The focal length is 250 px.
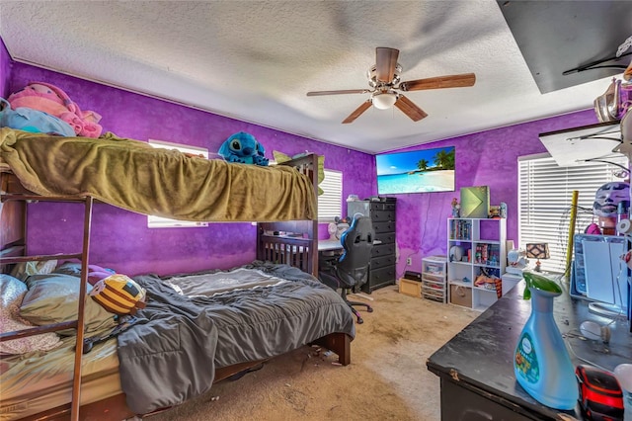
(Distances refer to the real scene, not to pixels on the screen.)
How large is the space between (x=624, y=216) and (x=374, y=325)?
2.26 m

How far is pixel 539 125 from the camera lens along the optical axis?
3.18 metres

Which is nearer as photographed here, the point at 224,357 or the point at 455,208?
the point at 224,357

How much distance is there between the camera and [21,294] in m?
1.35

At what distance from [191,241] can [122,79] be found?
1695mm

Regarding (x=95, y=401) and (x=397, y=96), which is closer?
(x=95, y=401)

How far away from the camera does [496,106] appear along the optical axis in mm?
2826

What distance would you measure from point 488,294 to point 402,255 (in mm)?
1426

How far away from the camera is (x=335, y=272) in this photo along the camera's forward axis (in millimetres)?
3277

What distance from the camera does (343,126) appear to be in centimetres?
356

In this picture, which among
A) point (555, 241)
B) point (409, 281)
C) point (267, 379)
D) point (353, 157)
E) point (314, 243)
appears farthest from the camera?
point (353, 157)

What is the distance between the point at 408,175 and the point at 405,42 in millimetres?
2877

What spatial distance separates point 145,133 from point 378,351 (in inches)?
126

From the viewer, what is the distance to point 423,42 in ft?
5.91

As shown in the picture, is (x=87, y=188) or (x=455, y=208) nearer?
(x=87, y=188)

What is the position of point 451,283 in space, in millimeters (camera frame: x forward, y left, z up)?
(3648, -1963, -1049)

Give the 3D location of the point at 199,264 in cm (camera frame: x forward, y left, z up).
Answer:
(294, 135, -63)

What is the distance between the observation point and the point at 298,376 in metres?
2.04

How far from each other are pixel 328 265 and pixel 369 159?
101 inches

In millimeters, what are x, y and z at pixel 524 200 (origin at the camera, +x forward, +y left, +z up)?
(3338, -2763, 137)

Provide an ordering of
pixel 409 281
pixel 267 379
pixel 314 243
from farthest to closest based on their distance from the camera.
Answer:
pixel 409 281
pixel 314 243
pixel 267 379

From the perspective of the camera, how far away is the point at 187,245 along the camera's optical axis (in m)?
2.86

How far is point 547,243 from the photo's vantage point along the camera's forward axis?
3021 mm
